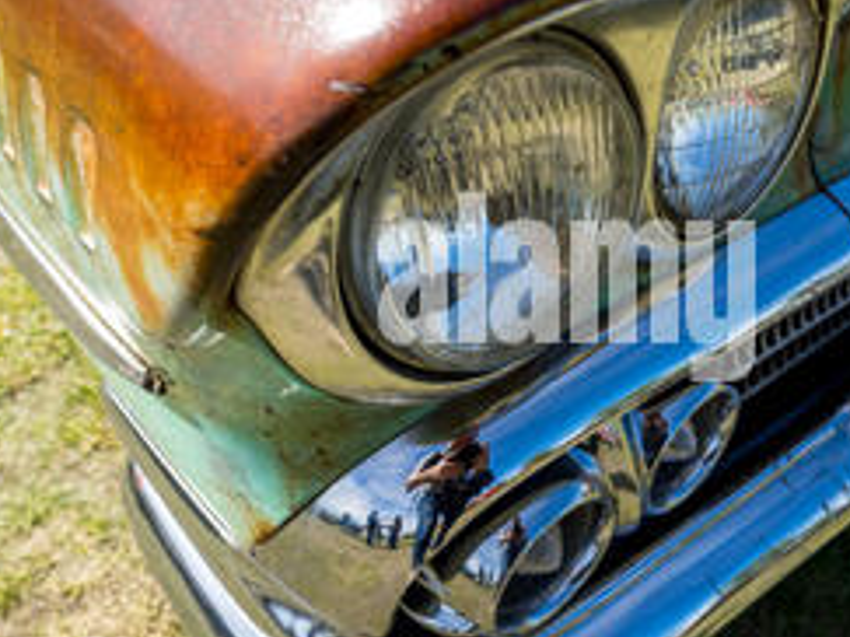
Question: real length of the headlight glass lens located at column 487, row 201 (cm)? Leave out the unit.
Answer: 15.8

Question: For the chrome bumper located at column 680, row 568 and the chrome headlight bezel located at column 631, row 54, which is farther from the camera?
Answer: chrome bumper

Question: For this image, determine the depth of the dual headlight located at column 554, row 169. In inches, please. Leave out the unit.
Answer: 20.2

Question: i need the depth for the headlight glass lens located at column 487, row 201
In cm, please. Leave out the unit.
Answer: 49.5

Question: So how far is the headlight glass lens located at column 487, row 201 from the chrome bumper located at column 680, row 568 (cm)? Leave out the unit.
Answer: 31.0

